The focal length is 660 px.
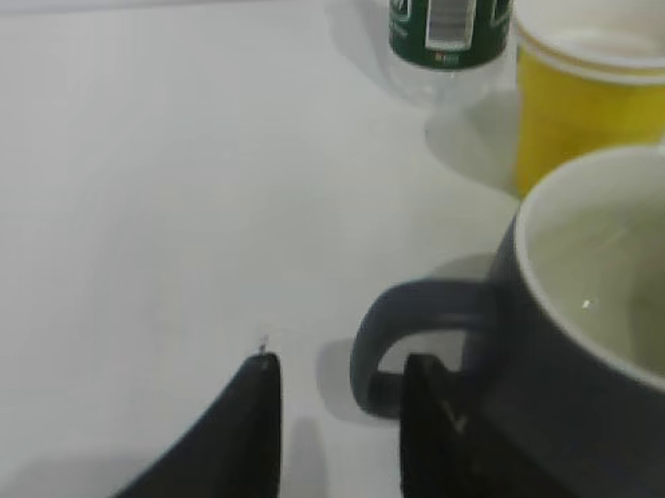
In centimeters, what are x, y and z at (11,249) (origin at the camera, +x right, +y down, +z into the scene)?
(-13.3, 0.0, 27.4)

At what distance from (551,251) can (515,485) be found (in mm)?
133

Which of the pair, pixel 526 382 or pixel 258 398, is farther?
pixel 526 382

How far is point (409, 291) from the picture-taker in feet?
0.57

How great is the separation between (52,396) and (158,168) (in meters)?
0.12

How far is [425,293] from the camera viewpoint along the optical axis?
0.564ft

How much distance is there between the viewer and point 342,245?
26.8 cm

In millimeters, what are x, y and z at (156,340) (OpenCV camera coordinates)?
(-64, 33, 240)

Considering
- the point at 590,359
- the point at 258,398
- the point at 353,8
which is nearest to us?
the point at 258,398

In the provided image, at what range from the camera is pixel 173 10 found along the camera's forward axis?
0.41m

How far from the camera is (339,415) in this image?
0.22 meters

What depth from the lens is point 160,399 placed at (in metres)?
0.22

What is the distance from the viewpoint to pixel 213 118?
33.2 centimetres

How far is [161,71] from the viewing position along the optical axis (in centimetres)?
36.3

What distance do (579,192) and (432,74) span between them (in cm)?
14.4

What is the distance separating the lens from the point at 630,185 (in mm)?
191

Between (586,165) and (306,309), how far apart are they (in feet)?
0.37

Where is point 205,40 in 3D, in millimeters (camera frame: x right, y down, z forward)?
(-74, -122, 384)

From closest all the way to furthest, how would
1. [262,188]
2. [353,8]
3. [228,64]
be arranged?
[262,188] < [228,64] < [353,8]

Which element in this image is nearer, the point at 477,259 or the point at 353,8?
the point at 477,259

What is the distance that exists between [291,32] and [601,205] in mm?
247

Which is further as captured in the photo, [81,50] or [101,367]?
[81,50]

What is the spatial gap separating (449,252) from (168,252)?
114 mm
